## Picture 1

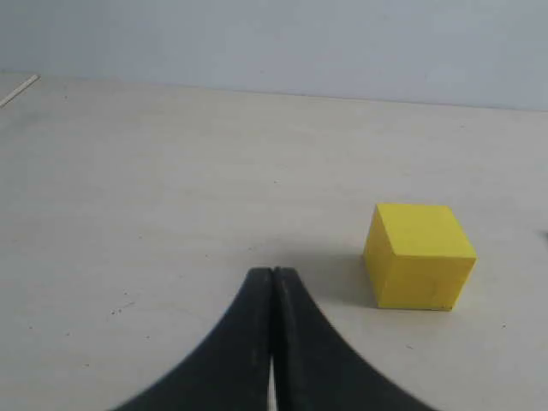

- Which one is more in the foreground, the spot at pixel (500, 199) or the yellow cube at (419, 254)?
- The yellow cube at (419, 254)
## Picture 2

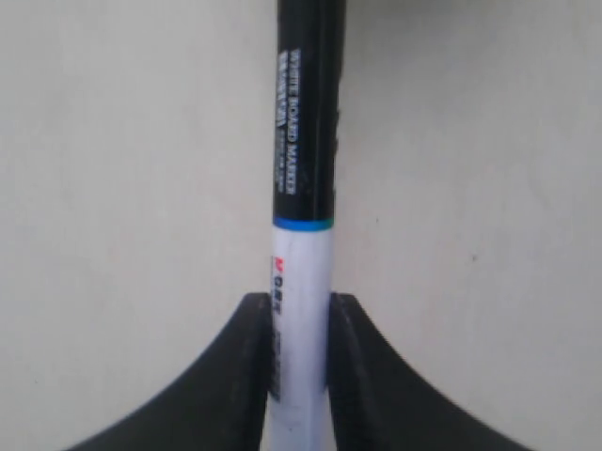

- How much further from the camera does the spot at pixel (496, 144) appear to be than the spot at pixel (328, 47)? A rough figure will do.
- ~5 centimeters
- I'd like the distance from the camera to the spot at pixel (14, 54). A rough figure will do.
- ~17 centimeters
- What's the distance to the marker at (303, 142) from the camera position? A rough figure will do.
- ~9 centimeters
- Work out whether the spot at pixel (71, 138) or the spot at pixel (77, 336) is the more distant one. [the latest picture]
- The spot at pixel (77, 336)
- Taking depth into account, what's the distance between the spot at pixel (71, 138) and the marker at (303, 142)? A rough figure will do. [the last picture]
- ~12 centimeters
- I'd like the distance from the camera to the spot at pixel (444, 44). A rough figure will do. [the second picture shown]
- ~13 centimeters
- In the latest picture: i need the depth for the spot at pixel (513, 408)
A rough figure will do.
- ~17 centimeters
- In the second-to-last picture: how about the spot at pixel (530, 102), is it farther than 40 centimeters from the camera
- Yes
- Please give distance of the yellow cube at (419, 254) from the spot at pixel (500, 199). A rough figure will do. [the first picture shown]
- ~22 centimeters
